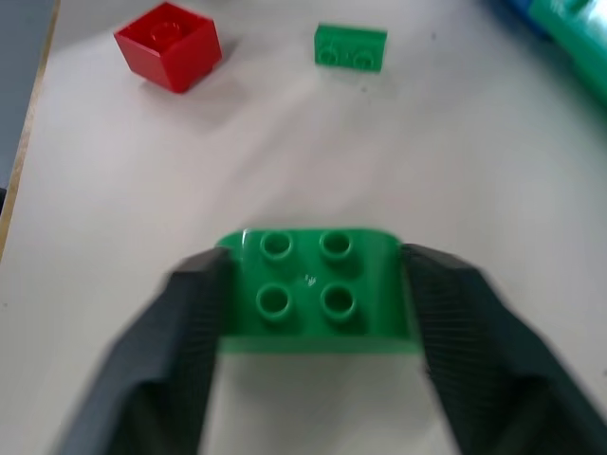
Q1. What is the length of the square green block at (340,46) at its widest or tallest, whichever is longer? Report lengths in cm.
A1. Approximately 3.1cm.

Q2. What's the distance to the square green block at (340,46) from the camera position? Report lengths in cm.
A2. The camera is 16.8cm from the square green block at (340,46).

